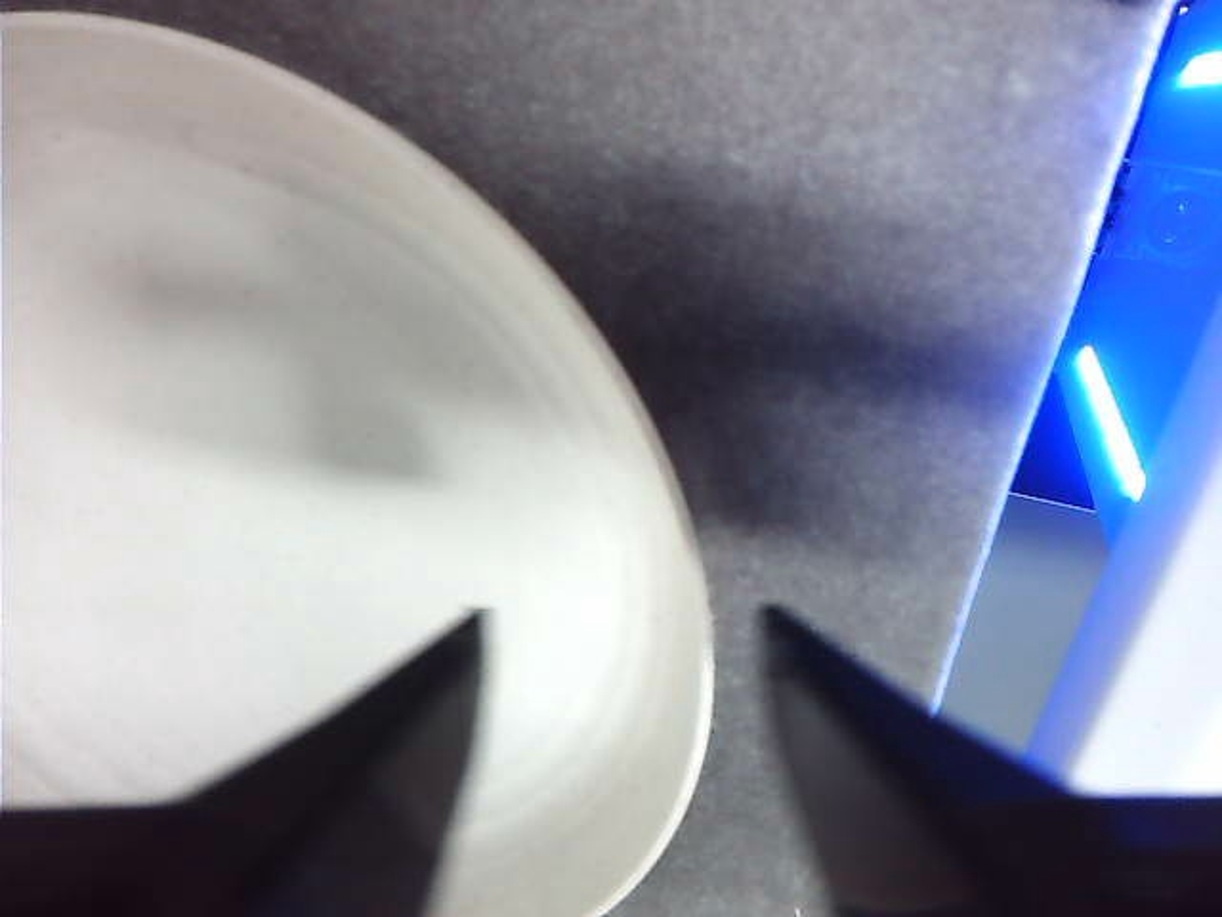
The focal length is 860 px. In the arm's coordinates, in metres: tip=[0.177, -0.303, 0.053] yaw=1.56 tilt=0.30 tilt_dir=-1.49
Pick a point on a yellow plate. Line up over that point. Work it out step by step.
Yellow plate: pixel (231, 440)
Where the gripper would land: (677, 576)
Gap right in the image: about -0.091 m
Gap up in the image: about 0.014 m
Image right, in the arm's axes = (cos(yaw), sin(yaw)) = (cos(1.56), sin(1.56)) = (0.011, 1.000)
Image up, in the arm's axes = (-sin(yaw), cos(yaw)) = (-1.000, 0.011)
Move = gap right * image right + gap up * image up = -0.091 * (0.011, 1.000) + 0.014 * (-1.000, 0.011) = (-0.015, -0.091) m
Goal = tip + move = (0.177, -0.303) + (-0.015, -0.091) = (0.162, -0.394) m
Distance to move = sqrt((-0.015)^2 + (-0.091)^2) = 0.092 m
Lined up before the move (within 0.02 m)? 0.092 >= 0.02, so no
